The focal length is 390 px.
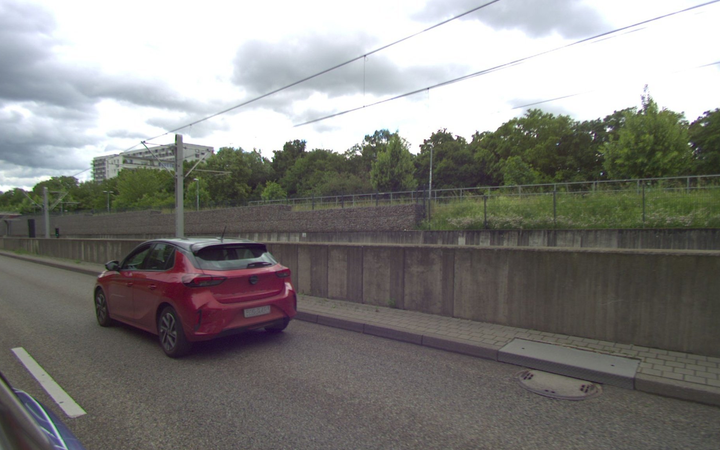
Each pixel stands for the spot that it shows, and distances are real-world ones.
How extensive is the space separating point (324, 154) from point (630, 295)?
189 ft

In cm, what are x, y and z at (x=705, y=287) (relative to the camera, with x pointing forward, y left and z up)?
(394, -348, -61)

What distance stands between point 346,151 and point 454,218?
39.6 m

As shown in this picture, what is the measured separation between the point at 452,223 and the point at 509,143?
29.7 metres

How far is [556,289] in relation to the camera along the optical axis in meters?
4.82

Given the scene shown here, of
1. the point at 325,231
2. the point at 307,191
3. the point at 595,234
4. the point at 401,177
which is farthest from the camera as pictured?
the point at 307,191

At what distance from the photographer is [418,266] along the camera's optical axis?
6.16m

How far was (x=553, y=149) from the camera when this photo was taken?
3995 cm

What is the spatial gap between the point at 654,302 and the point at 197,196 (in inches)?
1905

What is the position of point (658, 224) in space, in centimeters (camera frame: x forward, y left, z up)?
(1159, -884, 3)

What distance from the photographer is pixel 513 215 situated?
14786 millimetres

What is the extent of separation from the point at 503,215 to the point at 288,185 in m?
45.6

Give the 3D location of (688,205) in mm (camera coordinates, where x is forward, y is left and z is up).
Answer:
(12149, -10219, 594)

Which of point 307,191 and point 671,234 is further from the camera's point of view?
point 307,191

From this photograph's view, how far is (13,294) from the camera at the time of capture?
9748mm

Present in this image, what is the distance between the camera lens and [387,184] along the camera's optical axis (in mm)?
27069

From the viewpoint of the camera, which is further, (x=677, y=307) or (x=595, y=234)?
(x=595, y=234)

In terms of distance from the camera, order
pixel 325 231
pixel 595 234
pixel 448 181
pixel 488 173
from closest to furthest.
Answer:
pixel 595 234 < pixel 325 231 < pixel 448 181 < pixel 488 173

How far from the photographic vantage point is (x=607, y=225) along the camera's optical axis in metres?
12.6

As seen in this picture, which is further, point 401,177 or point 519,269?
point 401,177

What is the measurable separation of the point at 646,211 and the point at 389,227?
32.0 ft

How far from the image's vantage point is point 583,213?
1322 cm

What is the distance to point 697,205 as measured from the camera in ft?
39.6
